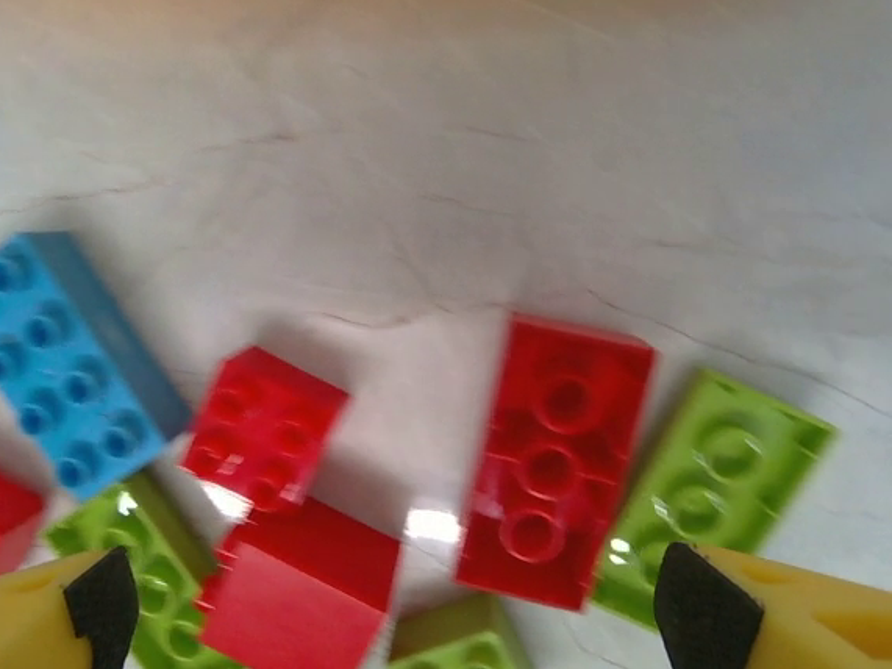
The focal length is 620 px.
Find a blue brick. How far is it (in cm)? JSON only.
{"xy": [46, 330], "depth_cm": 15.1}
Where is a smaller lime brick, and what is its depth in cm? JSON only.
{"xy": [460, 666], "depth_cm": 15.1}
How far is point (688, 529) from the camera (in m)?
0.147
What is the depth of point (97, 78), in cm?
15.6
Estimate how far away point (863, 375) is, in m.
0.145
